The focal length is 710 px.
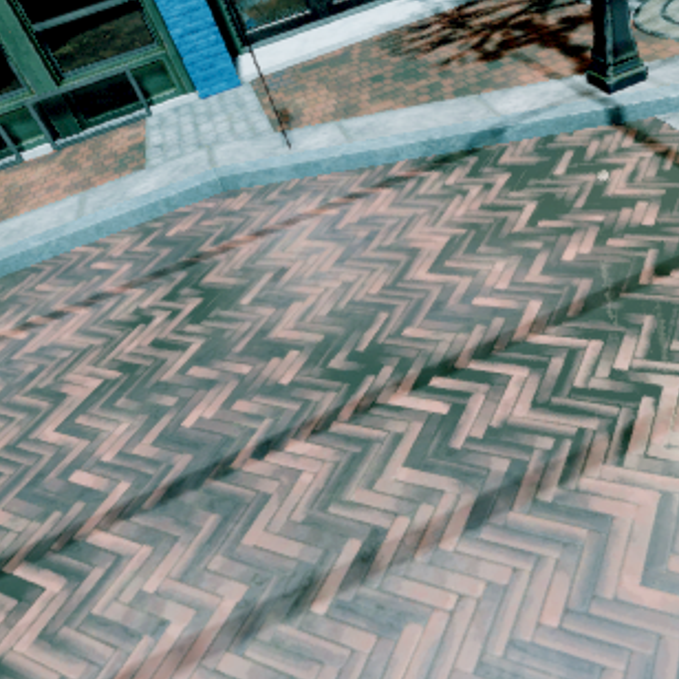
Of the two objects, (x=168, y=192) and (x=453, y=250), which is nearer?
(x=453, y=250)

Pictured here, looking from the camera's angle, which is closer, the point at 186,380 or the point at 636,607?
the point at 636,607

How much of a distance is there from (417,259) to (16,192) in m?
5.07

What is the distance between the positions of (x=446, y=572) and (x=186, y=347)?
2.57m

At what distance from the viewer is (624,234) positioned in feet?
13.9

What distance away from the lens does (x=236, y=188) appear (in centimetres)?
660

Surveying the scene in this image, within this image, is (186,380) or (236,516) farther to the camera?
(186,380)

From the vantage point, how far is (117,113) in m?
8.62

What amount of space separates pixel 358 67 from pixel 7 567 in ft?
19.9

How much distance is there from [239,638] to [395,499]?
0.86 m

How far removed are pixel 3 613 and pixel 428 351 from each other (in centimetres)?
241

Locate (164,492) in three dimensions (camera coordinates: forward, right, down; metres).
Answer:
(3.93, -0.87, 0.78)

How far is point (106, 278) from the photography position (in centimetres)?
603

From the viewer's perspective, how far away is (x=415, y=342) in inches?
163

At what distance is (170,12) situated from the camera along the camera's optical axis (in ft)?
26.0

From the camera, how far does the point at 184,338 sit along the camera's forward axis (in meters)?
4.99

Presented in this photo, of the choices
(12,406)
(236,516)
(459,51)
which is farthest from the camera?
(459,51)

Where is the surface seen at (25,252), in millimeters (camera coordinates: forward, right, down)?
(6603, -2644, -792)

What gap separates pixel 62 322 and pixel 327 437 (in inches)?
110

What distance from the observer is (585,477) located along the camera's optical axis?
3.06 metres

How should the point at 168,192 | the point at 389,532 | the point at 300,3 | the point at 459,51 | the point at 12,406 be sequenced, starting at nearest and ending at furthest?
the point at 389,532 → the point at 12,406 → the point at 168,192 → the point at 459,51 → the point at 300,3

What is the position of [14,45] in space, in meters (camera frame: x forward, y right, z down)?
(7.99, -3.38, -3.18)

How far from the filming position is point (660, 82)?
17.5ft
